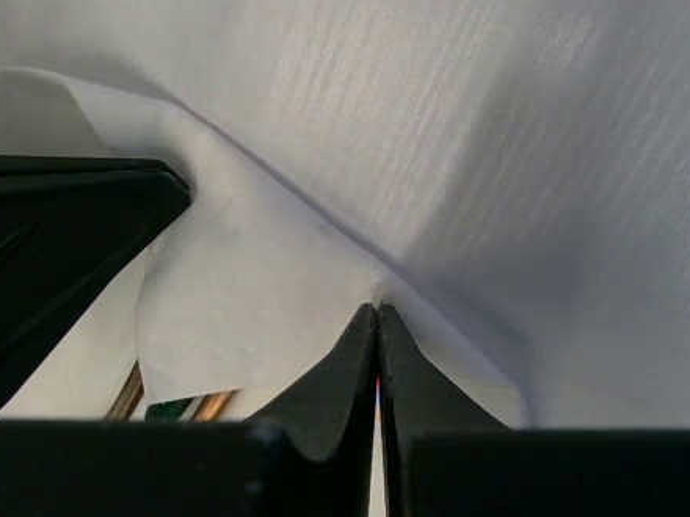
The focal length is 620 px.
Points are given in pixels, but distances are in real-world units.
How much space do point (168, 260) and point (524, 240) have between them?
0.319ft

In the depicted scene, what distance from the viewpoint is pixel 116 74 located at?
16.8 centimetres

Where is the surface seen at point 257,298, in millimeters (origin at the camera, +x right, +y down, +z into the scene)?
(-23, 11, 165)

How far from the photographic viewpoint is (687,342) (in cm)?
12.5

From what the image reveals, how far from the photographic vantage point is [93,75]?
172mm

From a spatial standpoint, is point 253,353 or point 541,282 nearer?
point 541,282

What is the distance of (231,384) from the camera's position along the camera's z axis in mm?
175

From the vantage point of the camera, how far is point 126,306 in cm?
19.6

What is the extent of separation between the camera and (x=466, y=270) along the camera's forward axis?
0.466 ft

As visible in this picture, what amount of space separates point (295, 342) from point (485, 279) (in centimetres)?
5.4

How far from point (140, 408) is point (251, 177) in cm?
9.3

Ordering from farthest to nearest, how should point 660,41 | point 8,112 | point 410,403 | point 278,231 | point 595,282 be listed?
point 8,112, point 278,231, point 595,282, point 660,41, point 410,403

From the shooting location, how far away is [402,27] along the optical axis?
0.427ft

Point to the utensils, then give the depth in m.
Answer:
(203,406), 0.183 m

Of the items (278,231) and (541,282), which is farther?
(278,231)

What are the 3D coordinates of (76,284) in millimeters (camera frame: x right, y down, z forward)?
(-68, 6, 159)

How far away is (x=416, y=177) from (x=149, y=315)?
0.089 m

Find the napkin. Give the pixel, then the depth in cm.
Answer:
(259, 279), 16.4 cm

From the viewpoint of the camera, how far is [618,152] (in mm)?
119
